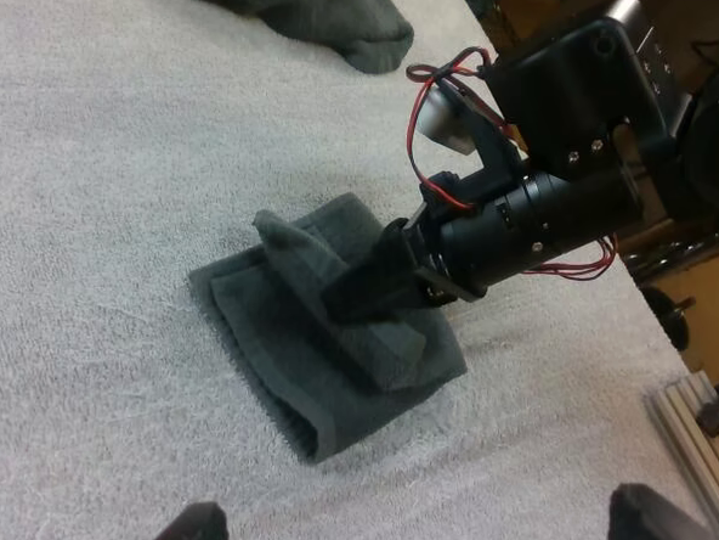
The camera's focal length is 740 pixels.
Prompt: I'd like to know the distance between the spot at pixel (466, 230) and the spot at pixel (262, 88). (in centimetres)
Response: about 23.4 centimeters

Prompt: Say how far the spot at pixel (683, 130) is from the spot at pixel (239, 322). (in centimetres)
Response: about 22.9 centimeters

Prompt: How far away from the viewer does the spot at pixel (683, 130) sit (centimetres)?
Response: about 29.3 centimeters

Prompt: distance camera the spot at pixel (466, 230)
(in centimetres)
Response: about 33.0 centimeters

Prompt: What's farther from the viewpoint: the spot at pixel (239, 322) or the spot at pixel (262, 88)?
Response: the spot at pixel (262, 88)

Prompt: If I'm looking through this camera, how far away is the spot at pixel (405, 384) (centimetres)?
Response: about 41.5 centimeters

